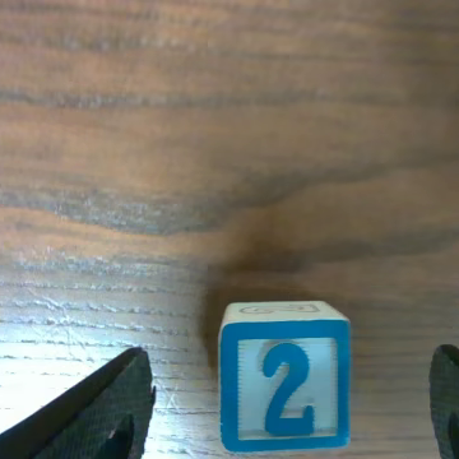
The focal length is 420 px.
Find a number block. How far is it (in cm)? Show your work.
Position in the image: (284, 357)
Opposite edges: (219, 378), (349, 374)
Size in the image = √((349 - 219)² + (378 - 374)²) = 130 px
Actual size ≈ 2.9 cm
Depth = focal length × actual size / size in the image = 420 × 2.9 / 130 = 9.4 cm
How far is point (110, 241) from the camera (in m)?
0.120
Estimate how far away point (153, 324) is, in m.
0.120
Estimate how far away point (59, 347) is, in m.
0.117
